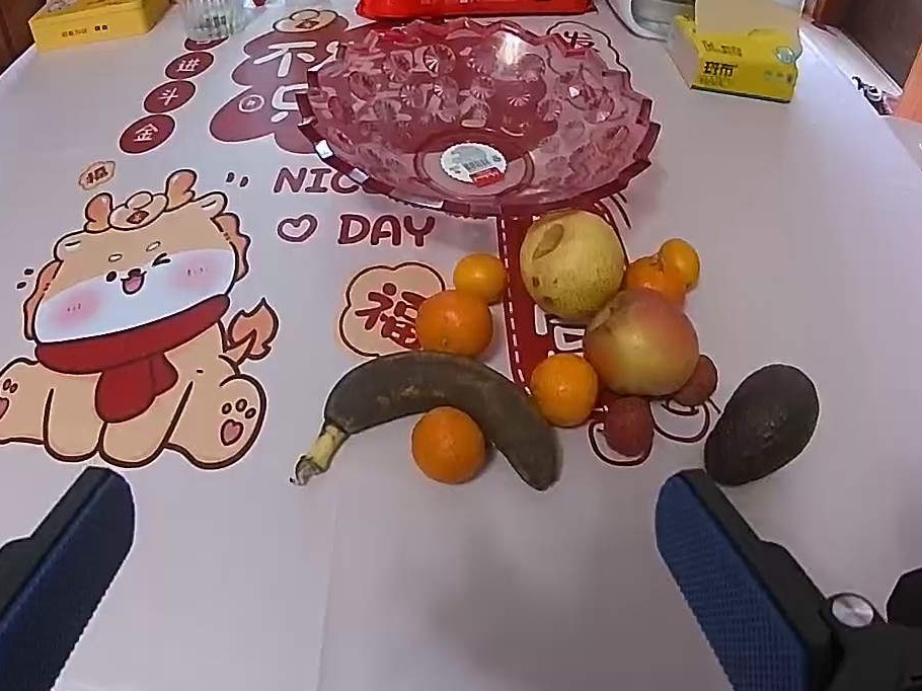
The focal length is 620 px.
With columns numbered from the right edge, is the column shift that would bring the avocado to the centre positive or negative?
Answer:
positive
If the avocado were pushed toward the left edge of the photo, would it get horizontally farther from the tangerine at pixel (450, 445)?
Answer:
no
